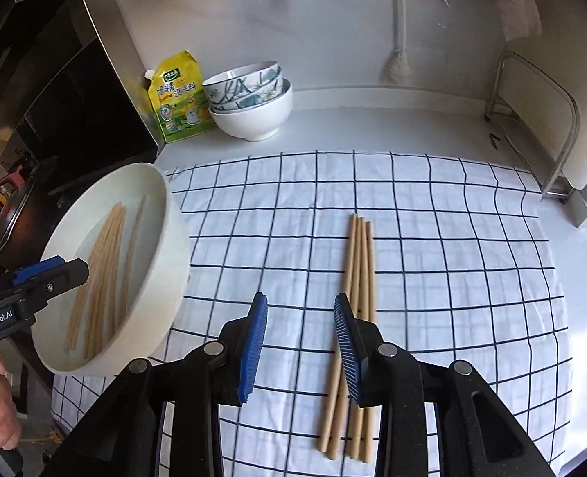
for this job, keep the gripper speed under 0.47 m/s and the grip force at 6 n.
What is the true 3D distance from pixel [413, 182] to the cloth seen at [394, 284]? Round it.
Answer: approx. 13 cm
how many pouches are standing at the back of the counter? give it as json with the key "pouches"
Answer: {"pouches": 1}
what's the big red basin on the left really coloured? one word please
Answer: white
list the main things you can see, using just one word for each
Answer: basin, sticks, bowls, pouch, tablecloth, rack, gripper
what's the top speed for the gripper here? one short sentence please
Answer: the gripper should stay under 0.47 m/s.
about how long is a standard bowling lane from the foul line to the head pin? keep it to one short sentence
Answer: it's 60 feet, or about 18.3 metres.
